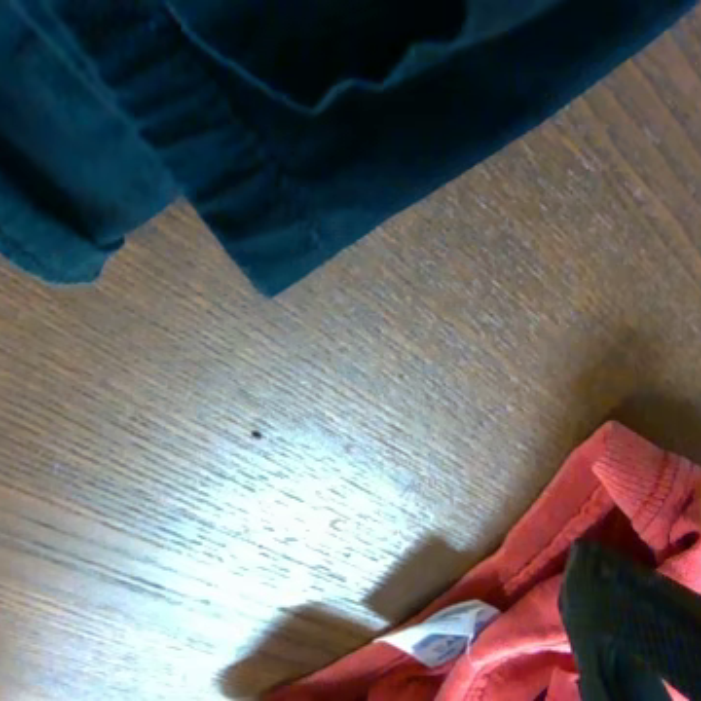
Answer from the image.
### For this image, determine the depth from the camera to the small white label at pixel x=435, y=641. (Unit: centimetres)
20 cm

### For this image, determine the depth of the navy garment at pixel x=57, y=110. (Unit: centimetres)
9 cm

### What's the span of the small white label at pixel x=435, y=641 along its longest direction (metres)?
0.03 m

